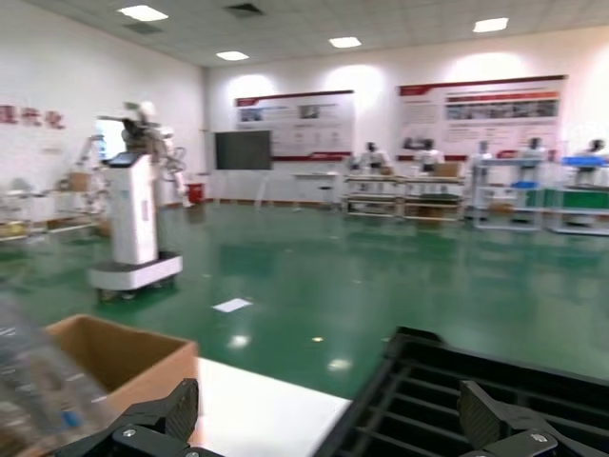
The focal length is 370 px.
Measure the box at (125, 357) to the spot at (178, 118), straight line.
7.98 m
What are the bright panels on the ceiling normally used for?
They are used to light the room.
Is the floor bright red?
No, the floor is green.
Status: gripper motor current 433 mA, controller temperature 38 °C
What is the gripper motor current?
433 mA
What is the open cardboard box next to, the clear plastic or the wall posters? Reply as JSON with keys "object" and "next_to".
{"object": "open cardboard box", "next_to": "clear plastic"}
